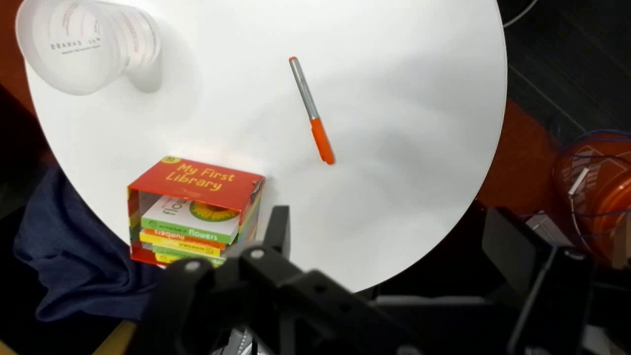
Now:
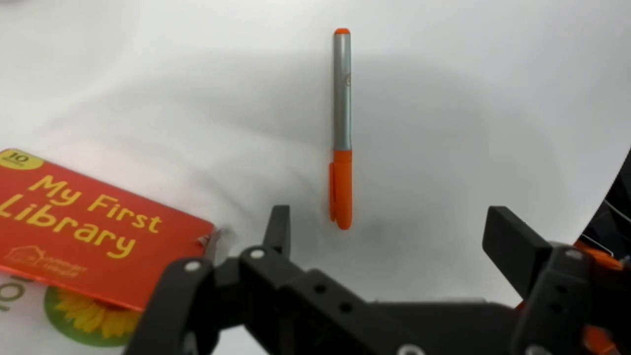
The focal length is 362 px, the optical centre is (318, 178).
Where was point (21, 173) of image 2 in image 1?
[173, 164]
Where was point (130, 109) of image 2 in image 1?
[209, 124]
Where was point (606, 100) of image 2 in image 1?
[466, 47]
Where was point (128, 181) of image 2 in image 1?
[217, 160]
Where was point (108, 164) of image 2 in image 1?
[207, 154]
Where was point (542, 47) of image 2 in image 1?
[406, 31]
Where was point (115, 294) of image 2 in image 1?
[214, 202]
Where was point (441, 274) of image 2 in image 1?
[405, 183]
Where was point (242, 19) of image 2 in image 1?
[245, 68]
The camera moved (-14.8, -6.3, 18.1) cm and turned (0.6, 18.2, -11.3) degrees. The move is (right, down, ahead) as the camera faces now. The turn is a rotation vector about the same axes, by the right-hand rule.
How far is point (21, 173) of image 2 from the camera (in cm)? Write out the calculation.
Match in image 1: (173, 164)
Lens distortion: small
With the camera's turn undone = (173, 164) rotated by (-0.6, -18.2, 11.3) degrees = (22, 118)
Shift in y = 118 - 173 = -55 px
Pixels from centre = 118 - 178 = -60 px
Depth = (focal length · move down - pixels from centre · move ahead) / shift = (362 · (-6.3) - (-60) · 18.1) / (-55) = (-2280.6 - (-1086)) / (-55) = -1194.6 / (-55) = 21.7 cm
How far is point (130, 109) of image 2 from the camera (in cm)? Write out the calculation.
Match in image 1: (209, 124)
Lens distortion: small
With the camera's turn undone = (209, 124) rotated by (-0.6, -18.2, 11.3) degrees = (82, 83)
Shift in x = 82 - 130 = -48 px
Pixels from centre = 82 - 318 = -236 px
Depth = (focal length · move right - pixels from centre · move ahead) / shift = (362 · (-14.8) - (-236) · 18.1) / (-48) = (-5357.6 - (-4271.6)) / (-48) = -1086 / (-48) = 22.6 cm
